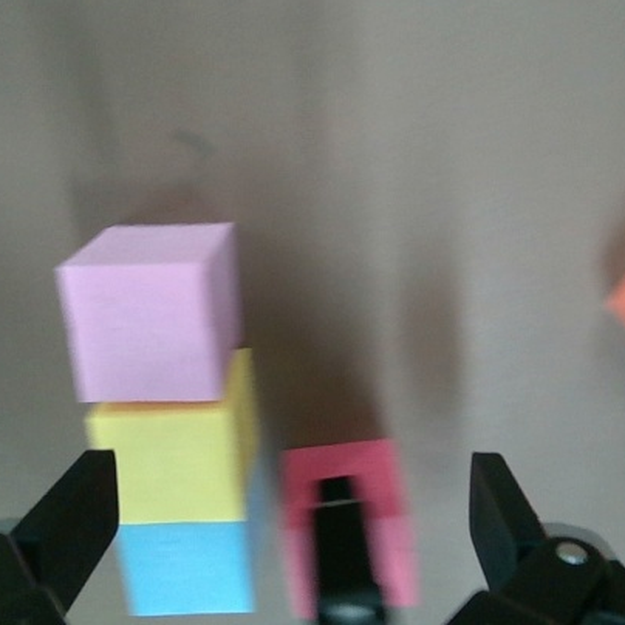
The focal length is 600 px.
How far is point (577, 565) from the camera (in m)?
0.101
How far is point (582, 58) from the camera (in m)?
0.267
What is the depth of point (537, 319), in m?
0.310
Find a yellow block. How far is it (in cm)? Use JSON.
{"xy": [183, 454], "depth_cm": 26.2}
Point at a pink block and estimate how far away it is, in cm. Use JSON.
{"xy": [149, 291], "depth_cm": 23.6}
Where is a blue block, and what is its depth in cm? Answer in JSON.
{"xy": [183, 566], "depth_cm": 28.1}
